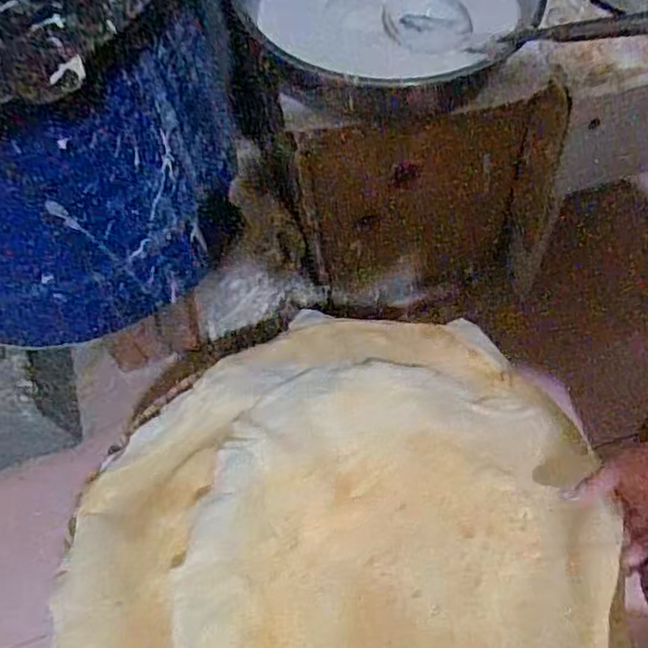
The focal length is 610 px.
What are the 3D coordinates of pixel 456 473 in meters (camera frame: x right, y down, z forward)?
(0.135, 0.149, 0.597)

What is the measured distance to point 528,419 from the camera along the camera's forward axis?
625 millimetres

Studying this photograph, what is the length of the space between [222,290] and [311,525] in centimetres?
57.7

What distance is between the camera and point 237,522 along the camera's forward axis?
597 millimetres

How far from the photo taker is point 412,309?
1.24m

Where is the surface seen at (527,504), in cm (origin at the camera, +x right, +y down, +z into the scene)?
(19.7, 17.3, 56.4)

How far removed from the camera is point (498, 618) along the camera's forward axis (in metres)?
0.52

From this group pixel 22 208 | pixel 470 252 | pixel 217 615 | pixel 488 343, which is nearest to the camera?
pixel 217 615

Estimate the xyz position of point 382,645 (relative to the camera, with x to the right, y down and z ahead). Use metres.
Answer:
(0.055, 0.286, 0.541)

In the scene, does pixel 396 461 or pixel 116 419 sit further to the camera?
pixel 116 419

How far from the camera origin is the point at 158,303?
1.02m

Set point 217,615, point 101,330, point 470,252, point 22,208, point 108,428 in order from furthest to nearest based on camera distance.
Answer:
1. point 108,428
2. point 470,252
3. point 101,330
4. point 22,208
5. point 217,615

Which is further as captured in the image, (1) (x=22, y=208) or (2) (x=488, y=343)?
(1) (x=22, y=208)

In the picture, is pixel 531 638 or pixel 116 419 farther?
pixel 116 419

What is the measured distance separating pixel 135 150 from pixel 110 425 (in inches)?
25.85

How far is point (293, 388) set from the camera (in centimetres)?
65.6

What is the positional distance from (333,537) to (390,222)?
1.870 ft

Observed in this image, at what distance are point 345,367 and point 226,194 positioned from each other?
0.45 meters

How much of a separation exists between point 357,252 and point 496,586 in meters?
0.67

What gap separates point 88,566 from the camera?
0.62 m

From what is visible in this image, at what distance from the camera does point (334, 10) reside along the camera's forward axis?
30.06 inches

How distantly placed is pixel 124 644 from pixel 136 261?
0.52 m

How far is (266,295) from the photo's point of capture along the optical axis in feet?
3.63
